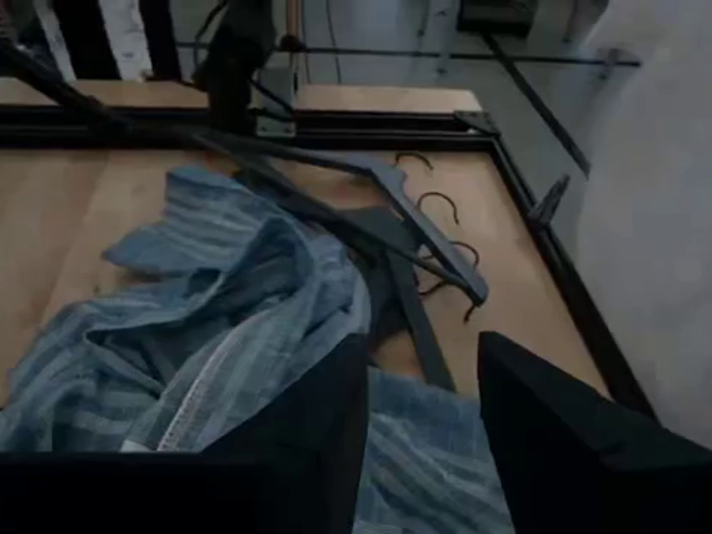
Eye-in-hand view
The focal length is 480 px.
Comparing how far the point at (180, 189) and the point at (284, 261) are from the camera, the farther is the point at (180, 189).
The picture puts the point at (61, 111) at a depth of 63.2 cm.
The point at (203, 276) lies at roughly 33.5 cm from the camera.
